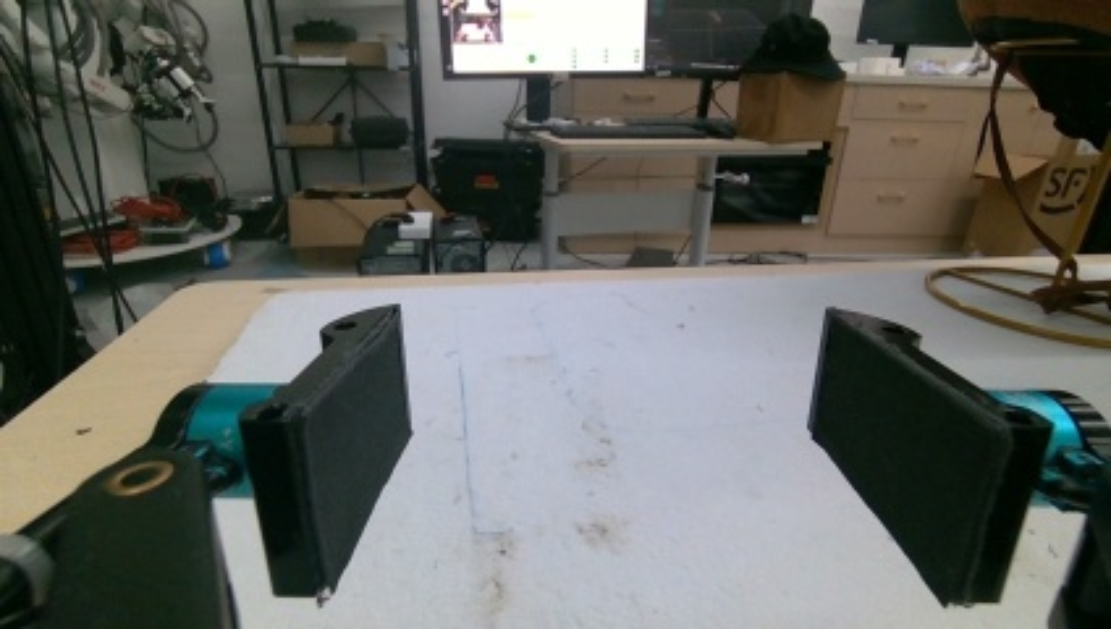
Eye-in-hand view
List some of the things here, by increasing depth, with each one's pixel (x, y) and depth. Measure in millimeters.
- grey desk: [627, 446], 247 mm
- black hat: [797, 43], 1503 mm
- cardboard box: [774, 108], 1537 mm
- black keyboard: [562, 129], 1586 mm
- black keyboard: [716, 127], 1696 mm
- grey desk: [564, 213], 2081 mm
- cardboard box: [1052, 190], 2335 mm
- cardboard box: [328, 224], 2410 mm
- wooden drawer cabinet: [590, 98], 2528 mm
- wooden drawer cabinet: [873, 103], 2648 mm
- black storage crate: [499, 184], 2666 mm
- wooden drawer cabinet: [1028, 129], 2687 mm
- wooden drawer cabinet: [873, 148], 2715 mm
- cardboard box: [357, 53], 2738 mm
- cardboard box: [297, 134], 2800 mm
- black storage crate: [753, 190], 2803 mm
- wooden drawer cabinet: [884, 205], 2819 mm
- metal shelving unit: [276, 74], 2877 mm

